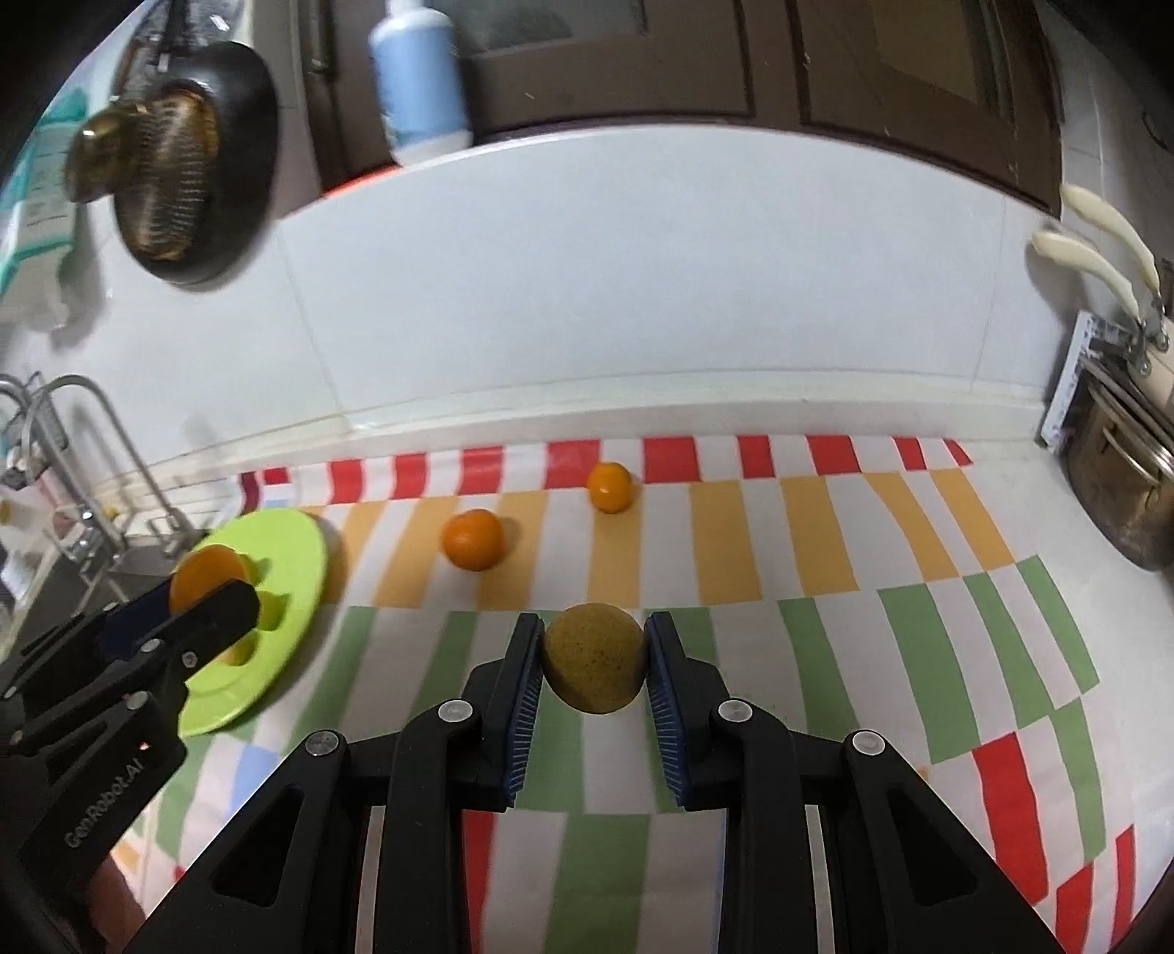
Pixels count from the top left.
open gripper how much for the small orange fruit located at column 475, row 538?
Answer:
Around 0.041 metres
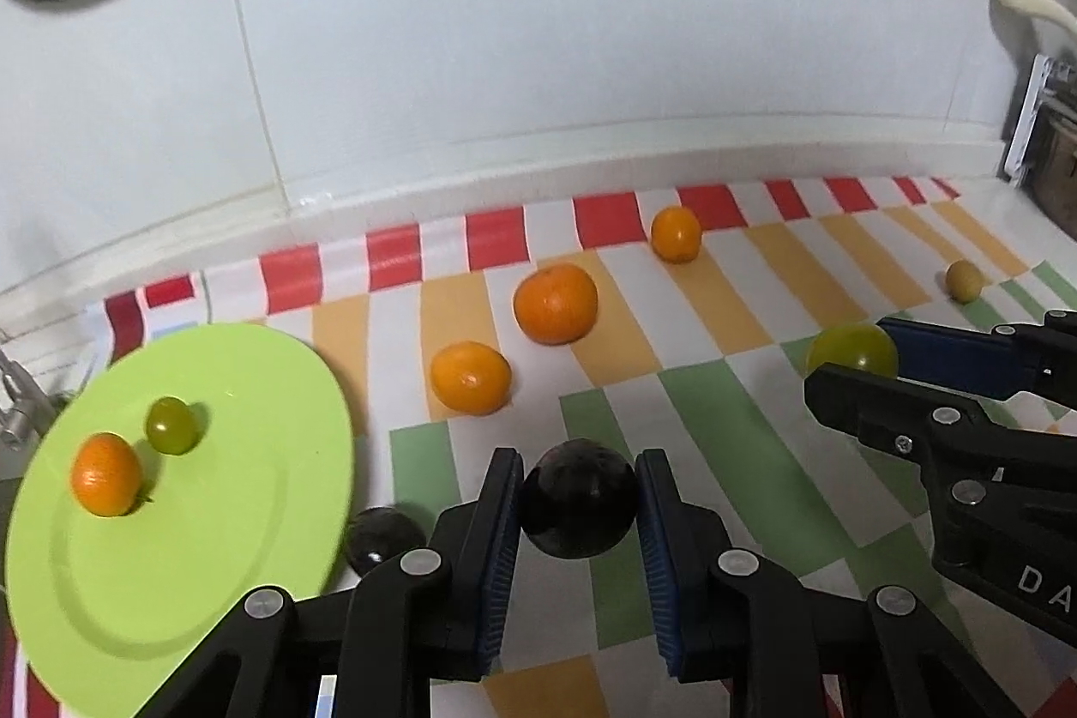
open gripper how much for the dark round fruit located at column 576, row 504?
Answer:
Around 0.026 metres
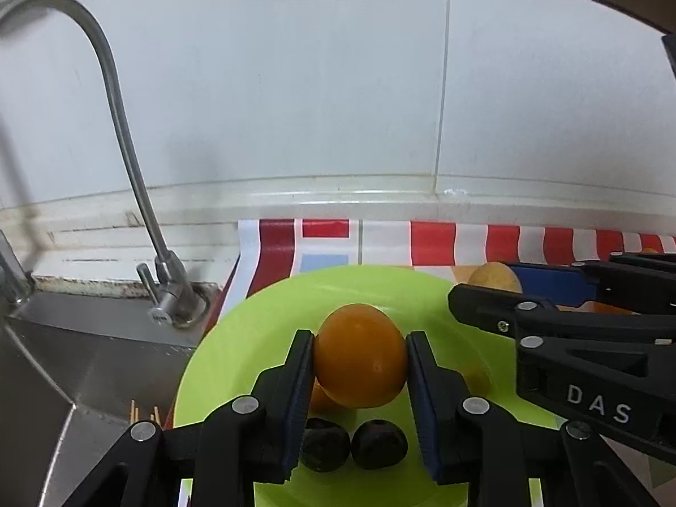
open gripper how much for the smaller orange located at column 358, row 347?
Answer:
Around 0.029 metres
